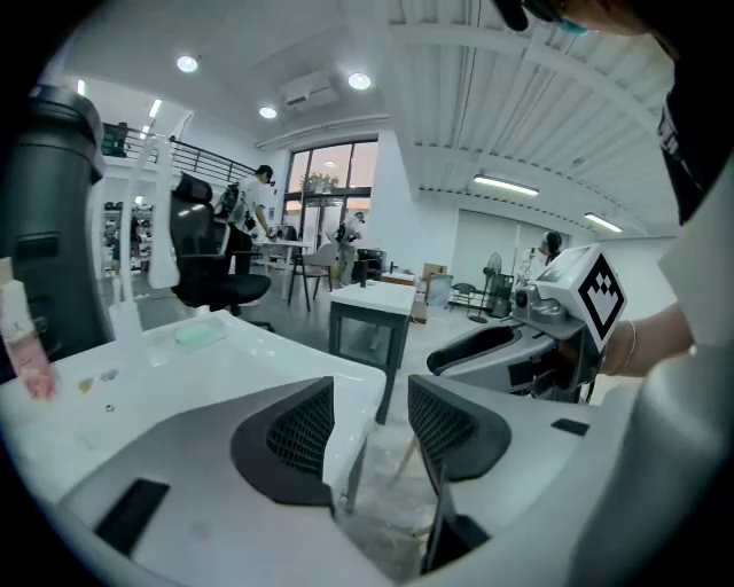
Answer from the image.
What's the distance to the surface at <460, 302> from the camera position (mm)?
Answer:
About 4100 millimetres
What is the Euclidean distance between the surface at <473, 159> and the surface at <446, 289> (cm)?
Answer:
About 270.9 centimetres
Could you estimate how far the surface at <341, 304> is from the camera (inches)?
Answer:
About 33.3 inches
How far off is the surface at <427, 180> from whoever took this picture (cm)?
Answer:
About 351.5 centimetres
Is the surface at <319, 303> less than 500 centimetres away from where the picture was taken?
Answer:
Yes
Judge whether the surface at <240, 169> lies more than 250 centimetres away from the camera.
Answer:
Yes
